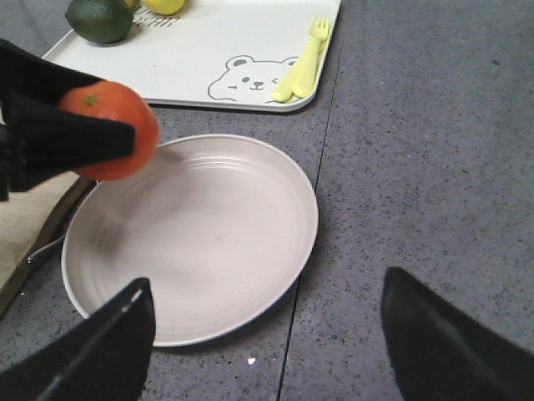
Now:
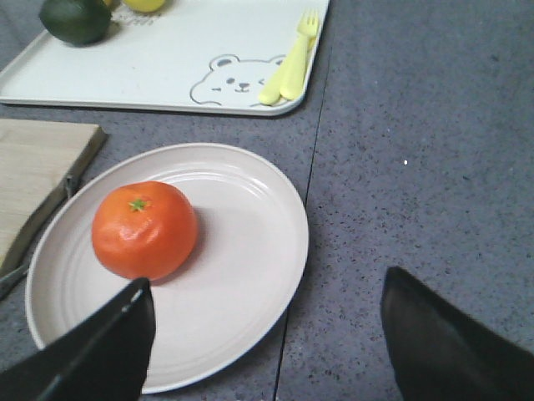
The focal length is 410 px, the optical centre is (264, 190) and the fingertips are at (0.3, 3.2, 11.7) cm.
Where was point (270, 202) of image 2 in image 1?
[283, 190]
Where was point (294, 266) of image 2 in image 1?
[303, 247]
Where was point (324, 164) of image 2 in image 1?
[332, 157]
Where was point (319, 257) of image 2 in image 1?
[327, 238]
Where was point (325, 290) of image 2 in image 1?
[332, 267]
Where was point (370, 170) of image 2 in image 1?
[375, 163]
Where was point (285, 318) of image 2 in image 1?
[295, 290]
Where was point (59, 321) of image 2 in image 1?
[92, 289]
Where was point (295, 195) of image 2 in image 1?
[307, 184]
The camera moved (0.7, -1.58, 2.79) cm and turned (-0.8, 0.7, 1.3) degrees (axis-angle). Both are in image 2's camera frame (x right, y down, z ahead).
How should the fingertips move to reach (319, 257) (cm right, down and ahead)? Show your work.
Match in image 1: (327, 238)
Lens distortion: small
With the camera's turn undone = (327, 238) rotated by (0.8, -0.7, -1.3) degrees = (323, 231)
Shift in y = 231 − 257 = -26 px
Pixels from centre = 231 − 190 = 41 px
Depth = (focal length × move down − pixels from centre × move ahead) / shift = (410 × (-1.58) − 41 × 2.79) / (-26) = (-647.8 − 114.39) / (-26) = -762.19 / (-26) = 29.3 cm
Right of the camera = (x − centre x) × depth / focal length = (319 − 264) × 29.3 / 410 = 3.9 cm
Down from the camera = (y − centre y) × depth / focal length = (257 − 190) × 29.3 / 410 = 4.8 cm
Offset = (right, down, depth) − fingertips = (3.9, 4.8, 29.3) − (0.3, 3.2, 11.7) = (3.6, 1.6, 17.6) cm
Between the fingers? no
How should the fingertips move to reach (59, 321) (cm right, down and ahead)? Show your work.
Match in image 1: (92, 289)
Lens distortion: small
With the camera's turn undone = (92, 289) rotated by (0.8, -0.7, -1.3) degrees = (89, 287)
Shift in y = 287 − 321 = -34 px
Pixels from centre = 287 − 190 = 97 px
Depth = (focal length × move down − pixels from centre × move ahead) / shift = (410 × (-1.58) − 97 × 2.79) / (-34) = (-647.8 − 270.63) / (-34) = -918.43 / (-34) = 27.0 cm
Right of the camera ≈ -13.3 cm
Down from the camera ≈ 8.5 cm
Offset = (right, down, depth) − fingertips = (-13.3, 8.5, 27.0) − (0.3, 3.2, 11.7) = (-13.6, 5.3, 15.3) cm
Between the fingers? no
